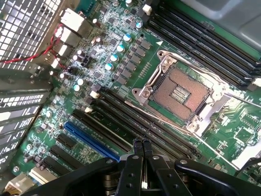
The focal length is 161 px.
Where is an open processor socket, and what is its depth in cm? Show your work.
Position in the image: (179, 92)
Edge pixels: (153, 73), (213, 113)
Size in the image = sqrt((213 - 153)**2 + (113 - 73)**2) = 72 px
Actual size ~ 8.4 cm
Depth = focal length * actual size / size in the image = 161 * 8.4 / 72 = 18.8 cm
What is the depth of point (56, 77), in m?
0.216
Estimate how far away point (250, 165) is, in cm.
17.3
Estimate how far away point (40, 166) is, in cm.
22.0
